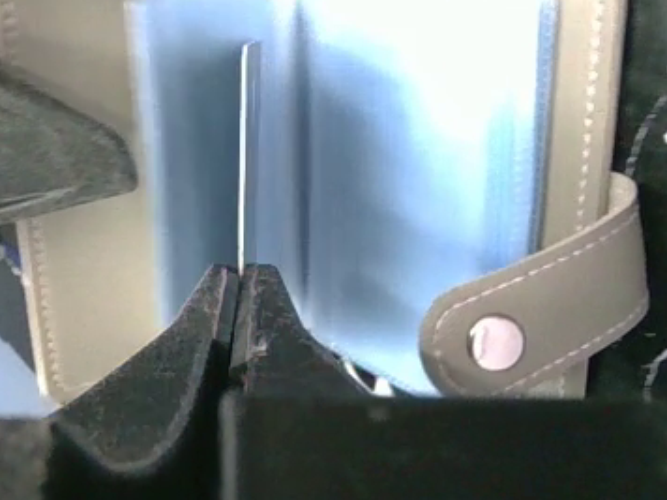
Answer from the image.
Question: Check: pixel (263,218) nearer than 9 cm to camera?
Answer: no

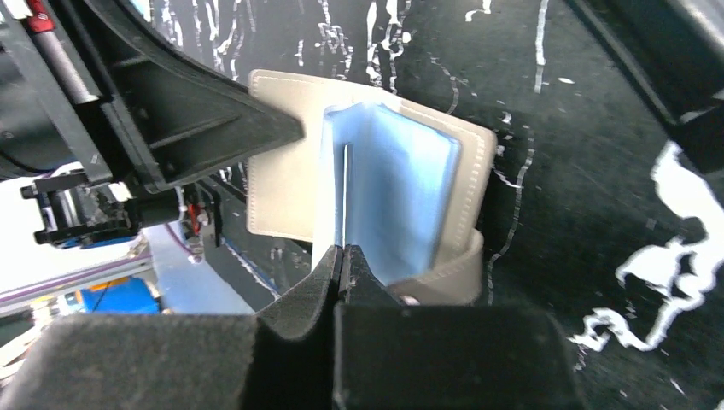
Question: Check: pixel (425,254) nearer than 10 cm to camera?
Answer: no

